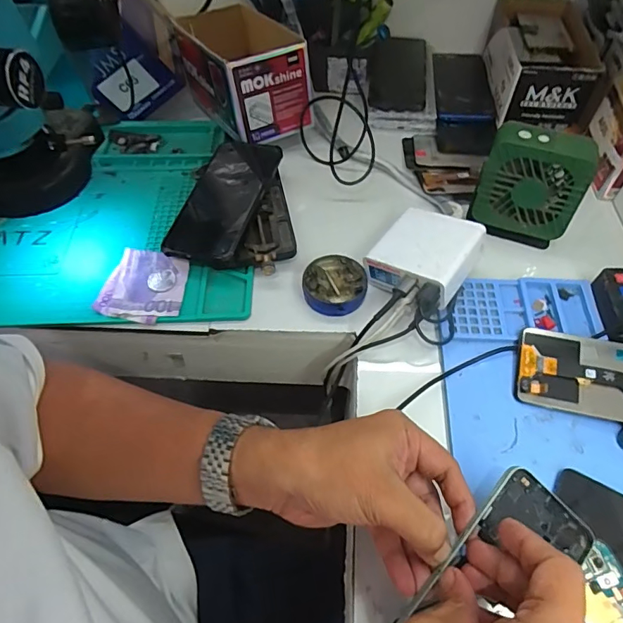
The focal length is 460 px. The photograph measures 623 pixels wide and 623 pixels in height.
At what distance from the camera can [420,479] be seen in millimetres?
308

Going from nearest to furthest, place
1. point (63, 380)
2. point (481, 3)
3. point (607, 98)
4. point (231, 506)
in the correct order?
point (231, 506) → point (63, 380) → point (607, 98) → point (481, 3)

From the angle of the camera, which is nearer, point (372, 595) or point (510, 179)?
point (372, 595)

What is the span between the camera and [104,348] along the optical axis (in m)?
0.47

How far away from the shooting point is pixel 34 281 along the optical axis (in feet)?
1.54

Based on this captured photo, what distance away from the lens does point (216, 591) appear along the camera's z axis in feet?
1.45

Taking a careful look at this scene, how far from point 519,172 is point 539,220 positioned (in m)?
0.06

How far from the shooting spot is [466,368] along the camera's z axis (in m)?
0.39

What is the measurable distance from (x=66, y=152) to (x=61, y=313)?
0.14 meters

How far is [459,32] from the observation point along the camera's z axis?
27.06 inches

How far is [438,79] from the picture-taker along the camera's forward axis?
2.062ft

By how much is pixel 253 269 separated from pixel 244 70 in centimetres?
20.0

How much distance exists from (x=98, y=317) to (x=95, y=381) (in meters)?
0.10

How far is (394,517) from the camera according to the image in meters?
0.25

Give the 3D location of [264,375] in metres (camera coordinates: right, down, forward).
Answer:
(-0.050, 0.073, 0.515)

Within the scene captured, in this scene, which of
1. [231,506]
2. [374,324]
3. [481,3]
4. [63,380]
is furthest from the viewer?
[481,3]

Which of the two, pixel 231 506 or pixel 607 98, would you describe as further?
pixel 607 98

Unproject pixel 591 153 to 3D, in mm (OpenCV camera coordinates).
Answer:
(256, -143, 401)

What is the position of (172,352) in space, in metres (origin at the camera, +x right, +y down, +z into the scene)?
(-0.137, 0.042, 0.473)

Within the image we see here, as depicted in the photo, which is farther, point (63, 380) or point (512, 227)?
point (512, 227)

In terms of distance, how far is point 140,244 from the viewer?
487 mm

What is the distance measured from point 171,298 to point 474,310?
287mm

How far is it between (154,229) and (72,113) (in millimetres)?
128
